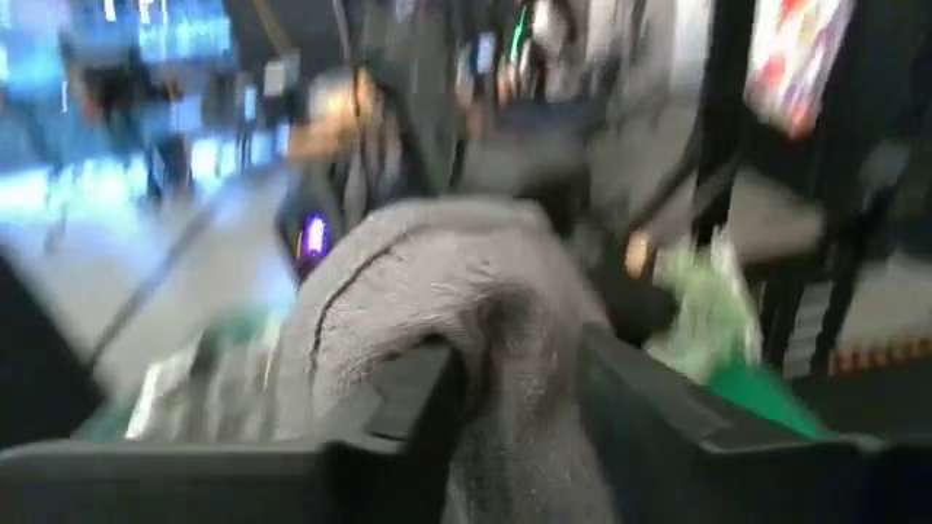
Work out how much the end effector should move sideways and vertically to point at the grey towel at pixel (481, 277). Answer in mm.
left: 8; up: 16
